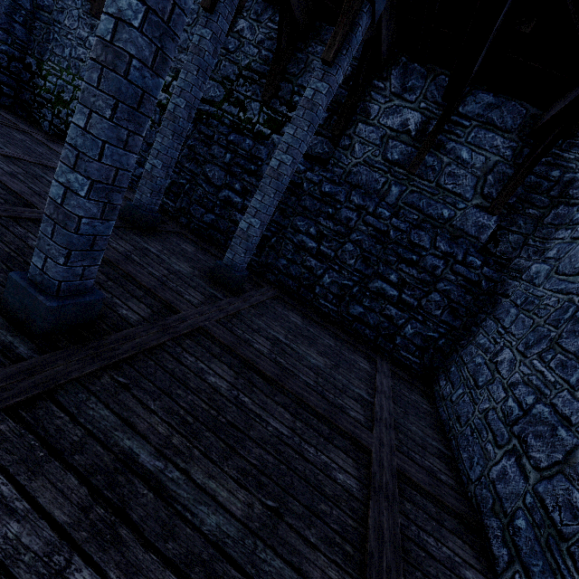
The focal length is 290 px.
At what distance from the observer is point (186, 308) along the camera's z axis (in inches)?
165

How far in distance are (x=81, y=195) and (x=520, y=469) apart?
16.6 feet

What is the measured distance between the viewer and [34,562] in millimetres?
1404

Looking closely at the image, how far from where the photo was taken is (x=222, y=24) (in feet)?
17.2

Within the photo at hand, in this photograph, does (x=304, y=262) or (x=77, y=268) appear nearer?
(x=77, y=268)

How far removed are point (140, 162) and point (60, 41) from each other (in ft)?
16.8

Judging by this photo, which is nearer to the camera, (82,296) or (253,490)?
(253,490)

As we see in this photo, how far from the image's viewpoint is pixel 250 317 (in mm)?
5023

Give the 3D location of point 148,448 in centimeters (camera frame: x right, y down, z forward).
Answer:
(-105, 119, 216)

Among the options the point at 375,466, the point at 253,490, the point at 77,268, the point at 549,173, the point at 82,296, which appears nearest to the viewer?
the point at 253,490

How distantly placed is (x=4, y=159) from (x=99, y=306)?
5.53 meters

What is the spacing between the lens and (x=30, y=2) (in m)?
9.16

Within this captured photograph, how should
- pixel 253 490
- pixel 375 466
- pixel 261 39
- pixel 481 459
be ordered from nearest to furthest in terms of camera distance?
pixel 253 490, pixel 375 466, pixel 481 459, pixel 261 39

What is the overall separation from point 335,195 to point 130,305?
516 centimetres

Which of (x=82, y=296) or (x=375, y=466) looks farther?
(x=375, y=466)

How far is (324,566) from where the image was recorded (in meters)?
2.05

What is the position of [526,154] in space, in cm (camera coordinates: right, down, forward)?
(488, -279, 598)

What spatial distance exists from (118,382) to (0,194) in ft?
13.6

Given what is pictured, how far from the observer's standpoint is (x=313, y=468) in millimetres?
2785

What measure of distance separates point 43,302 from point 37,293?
0.11 m

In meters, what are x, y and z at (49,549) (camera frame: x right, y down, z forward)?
(-1.22, 1.32, 1.46)

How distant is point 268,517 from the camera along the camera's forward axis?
2158mm

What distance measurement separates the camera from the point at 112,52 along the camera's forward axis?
2.00 metres
